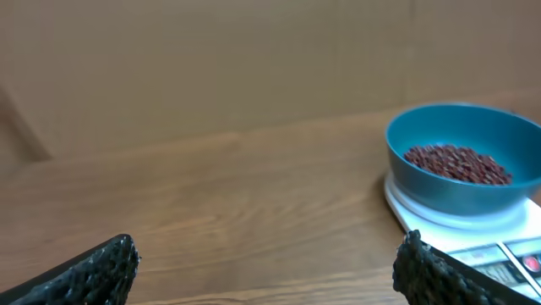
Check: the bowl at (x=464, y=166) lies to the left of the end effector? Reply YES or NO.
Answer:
NO
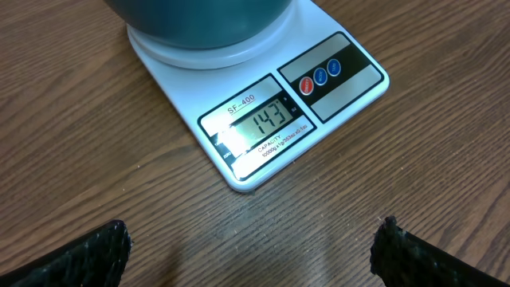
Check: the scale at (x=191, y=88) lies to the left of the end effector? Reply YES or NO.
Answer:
YES
